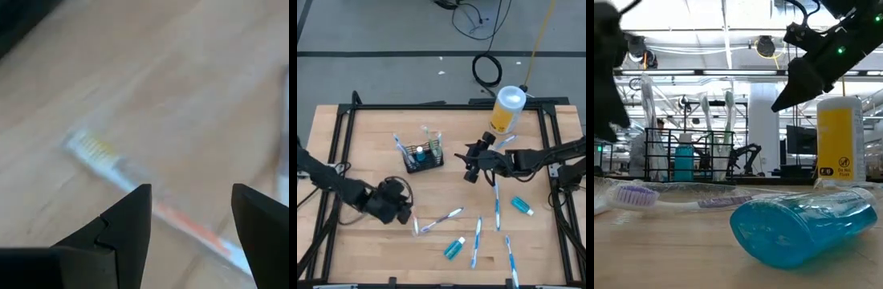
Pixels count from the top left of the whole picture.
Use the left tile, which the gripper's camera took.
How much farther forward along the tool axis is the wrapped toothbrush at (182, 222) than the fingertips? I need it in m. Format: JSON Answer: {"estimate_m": 0.050}
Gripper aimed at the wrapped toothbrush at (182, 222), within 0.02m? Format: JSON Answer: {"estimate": false}
